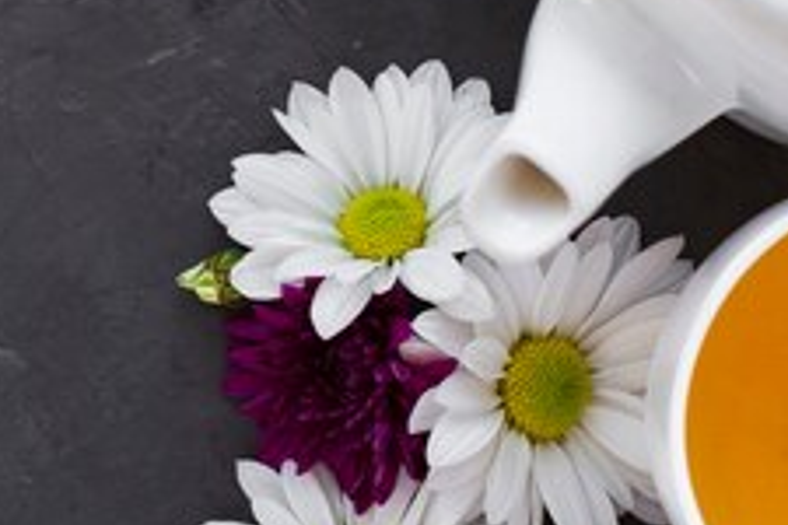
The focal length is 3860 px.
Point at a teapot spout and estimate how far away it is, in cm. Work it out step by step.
Location: (583, 117)
Opposite edges: (499, 257), (639, 15)
Apparent span = √((639 − 499)² + (257 − 15)²) = 280 px
Real span ≈ 4.6 cm
Distance from the camera = focal length × real span / apparent span = 3860 × 4.6 / 280 = 63.4 cm
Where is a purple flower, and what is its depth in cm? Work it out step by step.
Location: (334, 390)
Opposite edges: (232, 320), (425, 449)
Apparent span = √((425 − 232)² + (449 − 320)²) = 232 px
Real span ≈ 4.3 cm
Distance from the camera = focal length × real span / apparent span = 3860 × 4.3 / 232 = 71.5 cm
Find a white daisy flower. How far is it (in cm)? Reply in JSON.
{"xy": [551, 393], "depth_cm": 69.7}
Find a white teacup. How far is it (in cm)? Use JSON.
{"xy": [695, 523], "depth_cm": 65.6}
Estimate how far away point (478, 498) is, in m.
0.708
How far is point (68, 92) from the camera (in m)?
0.747
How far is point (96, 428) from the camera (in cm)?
75.4
